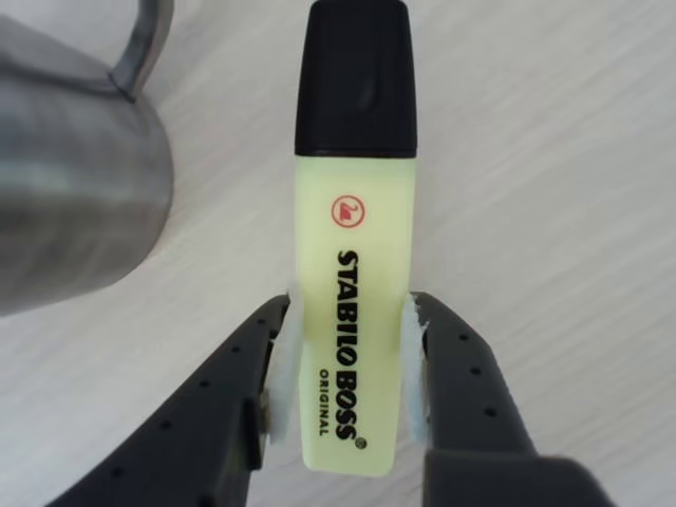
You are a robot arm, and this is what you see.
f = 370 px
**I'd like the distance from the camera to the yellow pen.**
Roughly 4.4 inches

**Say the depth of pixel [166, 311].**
Roughly 6.8 inches

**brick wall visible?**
No

